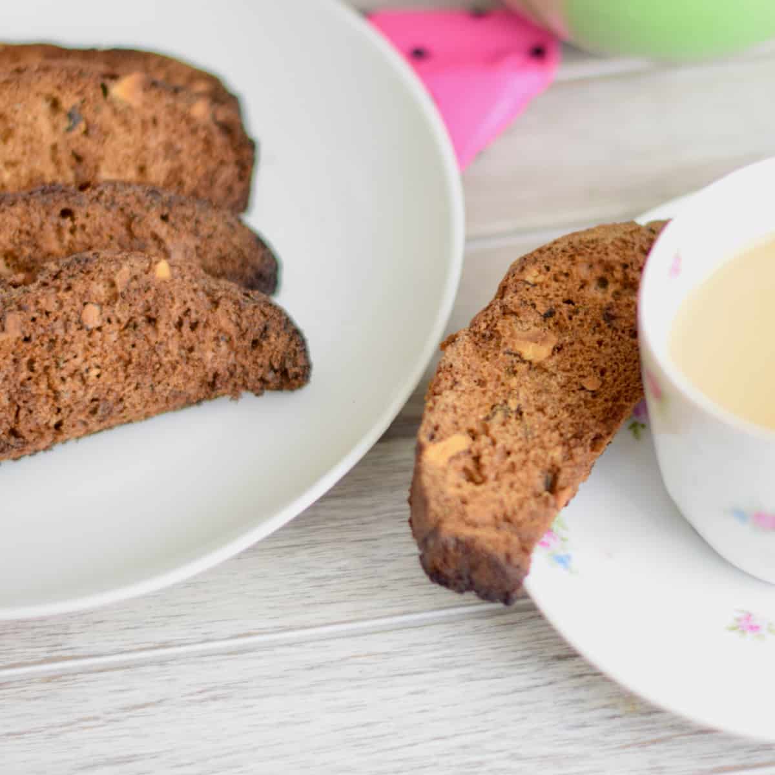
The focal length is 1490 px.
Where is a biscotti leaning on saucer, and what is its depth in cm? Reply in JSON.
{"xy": [527, 406], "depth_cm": 35.1}
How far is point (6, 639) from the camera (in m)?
0.370
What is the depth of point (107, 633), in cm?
37.0
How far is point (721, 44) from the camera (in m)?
0.455
